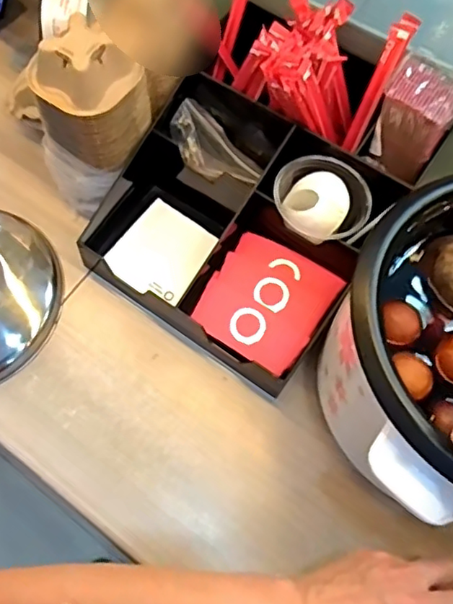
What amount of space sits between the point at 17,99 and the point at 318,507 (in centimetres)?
61.5

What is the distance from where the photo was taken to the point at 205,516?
0.598 meters

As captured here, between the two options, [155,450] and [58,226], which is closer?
[155,450]

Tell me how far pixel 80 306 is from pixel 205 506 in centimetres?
26.5

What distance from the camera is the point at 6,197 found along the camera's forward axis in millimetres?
878

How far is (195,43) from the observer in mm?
910

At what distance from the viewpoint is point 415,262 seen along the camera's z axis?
1.726ft

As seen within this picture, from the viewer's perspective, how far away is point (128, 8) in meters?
0.815

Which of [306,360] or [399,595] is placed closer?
[399,595]

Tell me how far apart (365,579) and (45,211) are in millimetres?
723

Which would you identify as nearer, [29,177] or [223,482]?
[223,482]

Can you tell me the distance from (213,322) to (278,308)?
0.073 m

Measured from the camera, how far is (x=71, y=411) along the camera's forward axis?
0.615m

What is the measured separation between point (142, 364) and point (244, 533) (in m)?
0.207

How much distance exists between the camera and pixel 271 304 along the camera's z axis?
0.627 m

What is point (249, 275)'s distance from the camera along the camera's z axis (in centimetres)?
64.0

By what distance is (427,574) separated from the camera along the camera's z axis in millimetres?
453

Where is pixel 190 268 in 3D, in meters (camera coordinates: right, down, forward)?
(-0.045, -0.041, 0.671)

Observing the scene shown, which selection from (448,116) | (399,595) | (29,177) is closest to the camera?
(399,595)

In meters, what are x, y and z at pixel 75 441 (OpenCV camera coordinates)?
(-0.164, 0.150, 0.604)

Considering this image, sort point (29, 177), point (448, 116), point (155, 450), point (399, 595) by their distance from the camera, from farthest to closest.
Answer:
point (29, 177), point (155, 450), point (448, 116), point (399, 595)

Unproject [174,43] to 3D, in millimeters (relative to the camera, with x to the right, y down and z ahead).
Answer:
(-86, -422, 890)

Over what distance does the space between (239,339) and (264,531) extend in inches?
7.78
